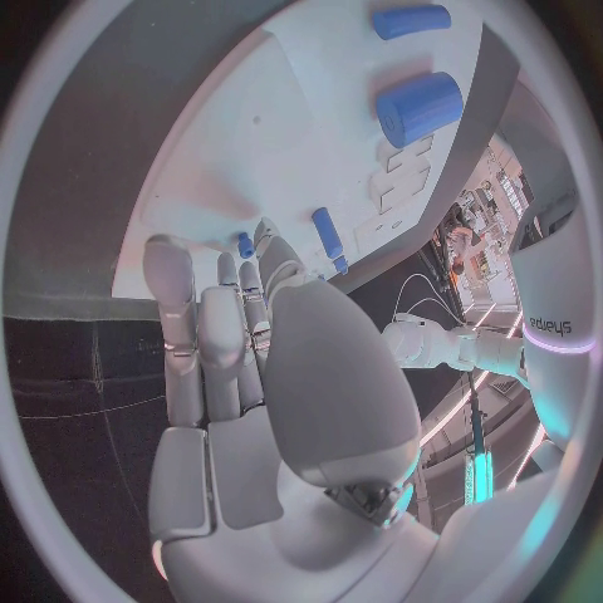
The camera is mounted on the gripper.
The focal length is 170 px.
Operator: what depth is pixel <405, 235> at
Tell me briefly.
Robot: Maybe 36.6 cm.
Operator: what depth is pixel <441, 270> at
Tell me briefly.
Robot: Maybe 62.7 cm.
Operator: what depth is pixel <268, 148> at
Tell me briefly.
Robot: Maybe 8.9 cm.
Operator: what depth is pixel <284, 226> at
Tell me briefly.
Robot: Maybe 16.5 cm.
